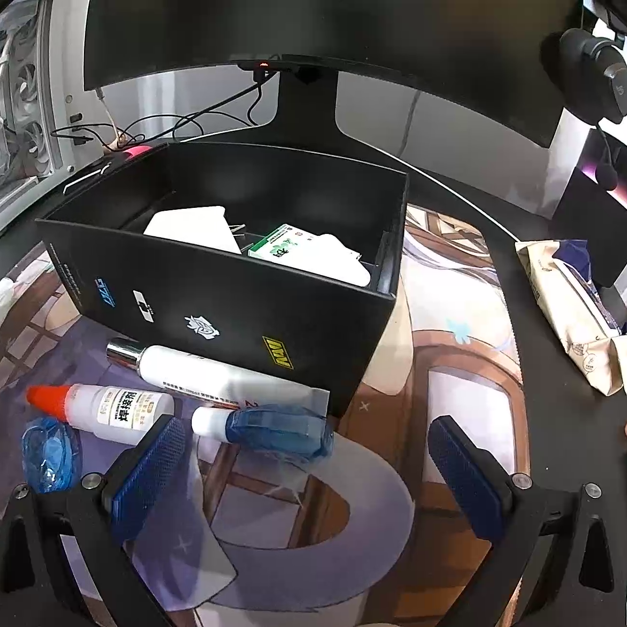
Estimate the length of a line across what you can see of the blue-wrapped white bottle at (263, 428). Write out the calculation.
Real size ~ 1.7 cm
Edge pixels: (258, 450), (269, 404)
Apparent size = sqrt((269 - 258)**2 + (450 - 404)**2) = 47 px
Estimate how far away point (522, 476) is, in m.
0.062
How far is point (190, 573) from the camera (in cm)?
7.8
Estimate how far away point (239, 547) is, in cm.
8.9
